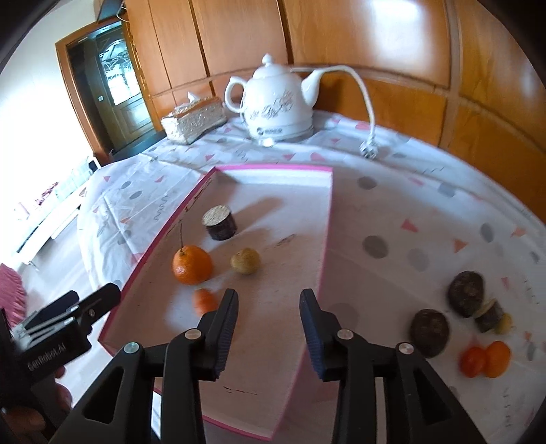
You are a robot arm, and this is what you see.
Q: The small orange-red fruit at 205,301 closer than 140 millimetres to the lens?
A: No
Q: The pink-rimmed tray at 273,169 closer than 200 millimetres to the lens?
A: No
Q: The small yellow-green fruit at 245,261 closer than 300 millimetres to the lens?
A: Yes
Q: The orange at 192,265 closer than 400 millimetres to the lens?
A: Yes
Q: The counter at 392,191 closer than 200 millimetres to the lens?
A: No
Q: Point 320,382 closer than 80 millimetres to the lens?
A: No
